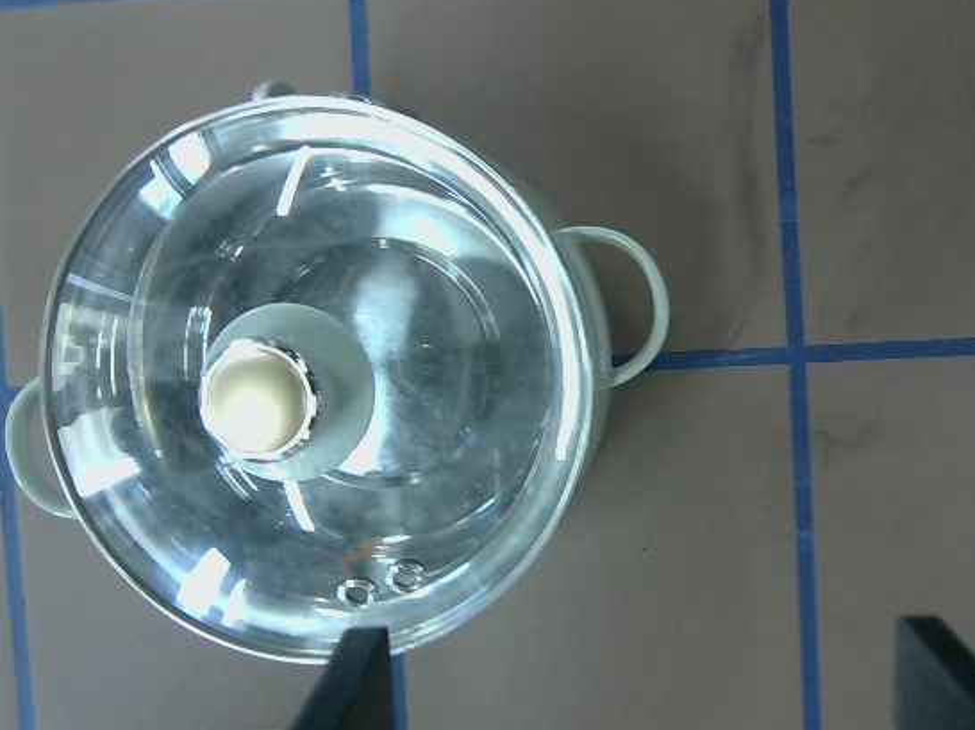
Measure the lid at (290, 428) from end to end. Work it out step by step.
Real span ≈ 24.1 cm
Edges: (192, 627), (439, 132)
Span in pixels = √((439 - 192)² + (627 - 132)²) = 553 px
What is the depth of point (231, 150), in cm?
36.5
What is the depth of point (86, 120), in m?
0.49
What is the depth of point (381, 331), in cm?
38.7
